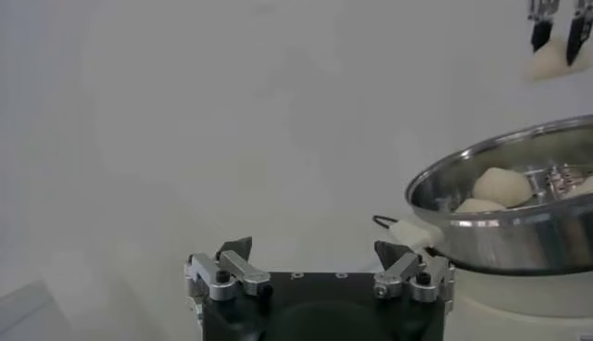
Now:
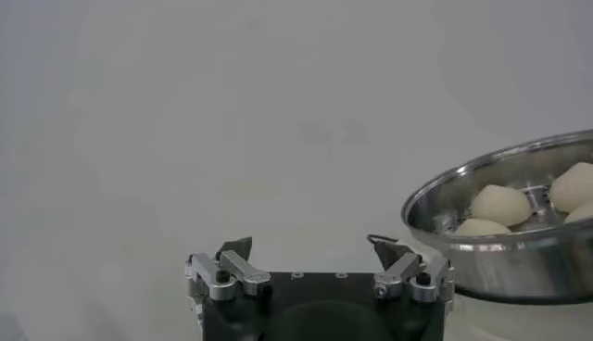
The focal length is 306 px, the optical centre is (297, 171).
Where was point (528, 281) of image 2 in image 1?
[522, 254]
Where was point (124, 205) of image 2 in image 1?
[140, 184]
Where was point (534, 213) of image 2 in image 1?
[534, 195]
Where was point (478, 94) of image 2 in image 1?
[486, 79]
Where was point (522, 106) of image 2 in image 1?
[529, 92]
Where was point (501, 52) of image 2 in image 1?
[511, 38]
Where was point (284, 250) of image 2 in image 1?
[292, 230]
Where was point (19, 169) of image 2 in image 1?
[41, 148]
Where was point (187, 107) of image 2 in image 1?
[200, 90]
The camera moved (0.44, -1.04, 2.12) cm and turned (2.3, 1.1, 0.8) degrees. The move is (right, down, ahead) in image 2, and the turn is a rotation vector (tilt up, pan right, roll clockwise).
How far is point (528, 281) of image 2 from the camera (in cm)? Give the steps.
In image 1: (522, 254)
Lens distortion: small
Corrected for the turn = (522, 254) rotated by (-2.3, -1.1, -0.8) degrees = (517, 263)
Shift in y = 263 - 281 = -18 px
Pixels from centre = 263 - 171 = 92 px
Depth = (focal length * move down - pixels from centre * move ahead) / shift = (306 * (-1.04) - 92 * 2.12) / (-18) = (-318.24 - 195.04) / (-18) = -513.28 / (-18) = 28.5 cm
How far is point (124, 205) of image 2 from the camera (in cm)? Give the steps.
In image 1: (140, 184)
Lens distortion: small
Corrected for the turn = (140, 184) rotated by (-2.3, -1.1, -0.8) degrees = (132, 199)
Shift in x = 132 - 124 = 8 px, too small to triangulate
Estimated depth ≈ 60.4 cm
